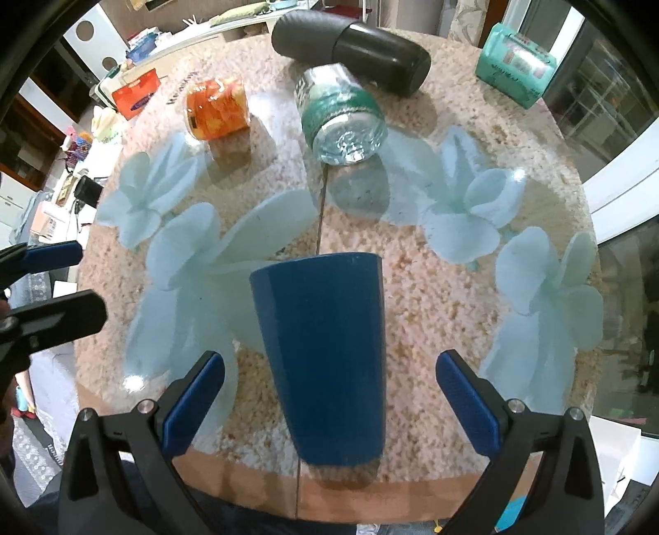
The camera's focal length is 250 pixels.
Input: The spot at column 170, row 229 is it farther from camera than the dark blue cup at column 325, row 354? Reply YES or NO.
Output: YES
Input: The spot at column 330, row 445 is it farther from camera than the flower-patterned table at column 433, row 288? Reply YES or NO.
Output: NO
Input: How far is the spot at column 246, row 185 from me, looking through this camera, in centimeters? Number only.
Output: 20.8
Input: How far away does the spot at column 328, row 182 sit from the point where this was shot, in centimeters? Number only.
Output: 20.2
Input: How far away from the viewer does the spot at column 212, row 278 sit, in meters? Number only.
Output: 0.194
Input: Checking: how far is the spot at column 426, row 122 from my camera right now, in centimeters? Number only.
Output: 21.0
